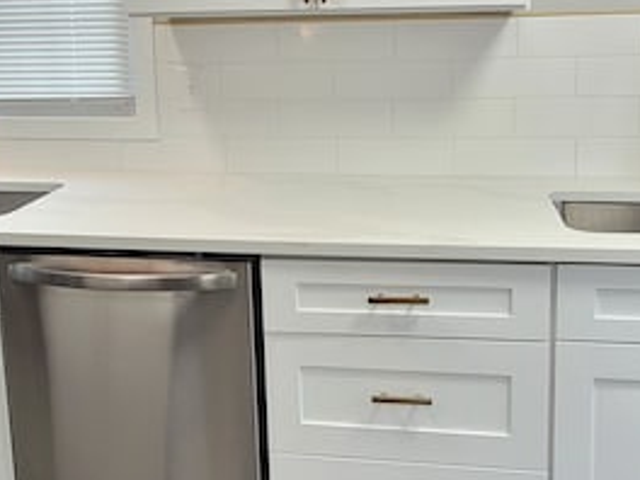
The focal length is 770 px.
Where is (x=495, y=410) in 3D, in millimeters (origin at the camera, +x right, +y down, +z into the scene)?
(378, 357, 1784)

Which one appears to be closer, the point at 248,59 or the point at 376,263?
the point at 376,263

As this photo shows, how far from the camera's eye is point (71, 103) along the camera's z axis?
7.90 feet

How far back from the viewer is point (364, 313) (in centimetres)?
175

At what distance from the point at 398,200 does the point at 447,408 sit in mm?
513

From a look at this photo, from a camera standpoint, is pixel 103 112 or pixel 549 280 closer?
pixel 549 280

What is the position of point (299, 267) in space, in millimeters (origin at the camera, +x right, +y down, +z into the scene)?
(-48, 53, 1733)

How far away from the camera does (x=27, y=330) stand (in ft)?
6.07

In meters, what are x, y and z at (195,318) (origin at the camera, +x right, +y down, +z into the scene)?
(-0.28, 0.17, 1.77)

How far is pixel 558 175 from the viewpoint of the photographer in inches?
86.6

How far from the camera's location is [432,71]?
215 centimetres

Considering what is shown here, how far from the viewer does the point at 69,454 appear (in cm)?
193

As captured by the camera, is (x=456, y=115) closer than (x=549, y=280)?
No

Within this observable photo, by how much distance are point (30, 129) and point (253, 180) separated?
756mm

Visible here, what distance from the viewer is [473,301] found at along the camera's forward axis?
171 centimetres

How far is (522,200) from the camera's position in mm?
1977

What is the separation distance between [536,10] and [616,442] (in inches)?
43.2

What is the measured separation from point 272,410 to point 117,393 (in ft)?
1.19

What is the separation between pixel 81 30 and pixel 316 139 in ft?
2.71

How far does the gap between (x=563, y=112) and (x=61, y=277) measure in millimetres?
1390

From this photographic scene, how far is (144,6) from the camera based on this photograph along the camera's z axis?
186cm
